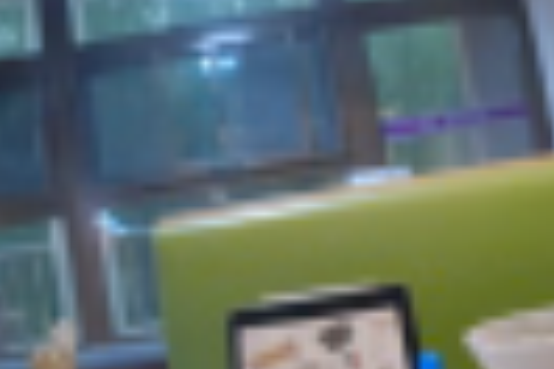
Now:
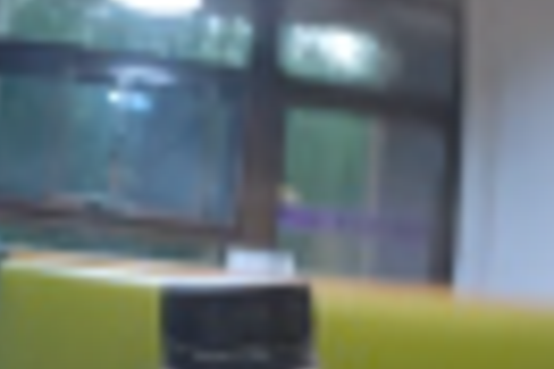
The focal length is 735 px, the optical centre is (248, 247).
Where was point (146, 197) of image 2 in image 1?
[259, 146]
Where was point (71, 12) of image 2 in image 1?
[141, 0]
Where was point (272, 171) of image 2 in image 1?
[367, 93]
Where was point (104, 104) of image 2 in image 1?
[198, 74]
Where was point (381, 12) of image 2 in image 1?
out of view
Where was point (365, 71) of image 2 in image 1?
out of view
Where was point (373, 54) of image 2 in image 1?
out of view
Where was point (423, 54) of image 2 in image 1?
out of view
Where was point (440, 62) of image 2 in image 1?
out of view
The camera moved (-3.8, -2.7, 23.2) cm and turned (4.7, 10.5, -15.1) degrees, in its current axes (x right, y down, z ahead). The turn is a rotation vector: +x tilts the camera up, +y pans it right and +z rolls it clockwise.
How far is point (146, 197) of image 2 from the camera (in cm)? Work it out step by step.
Match in image 1: (259, 146)
Lens distortion: small
Corrected for the turn = (259, 146) rotated by (-4.7, -10.5, 15.1) degrees = (143, 194)
Shift in x = 143 − 146 = -3 px, too small to triangulate
Depth ≈ 318.2 cm
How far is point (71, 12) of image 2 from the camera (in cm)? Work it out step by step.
Match in image 1: (141, 0)
Lens distortion: too large to triangulate
Depth ≈ 311.8 cm
